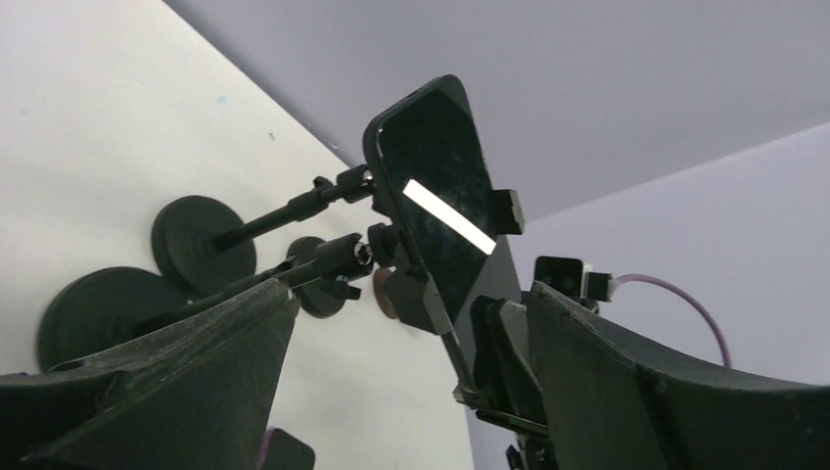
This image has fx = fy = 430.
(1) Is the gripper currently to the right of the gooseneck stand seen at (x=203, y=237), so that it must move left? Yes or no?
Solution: yes
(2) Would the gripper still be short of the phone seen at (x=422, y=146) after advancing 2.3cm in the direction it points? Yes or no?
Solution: yes
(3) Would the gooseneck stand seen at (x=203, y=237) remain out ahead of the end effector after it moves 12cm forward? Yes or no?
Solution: yes
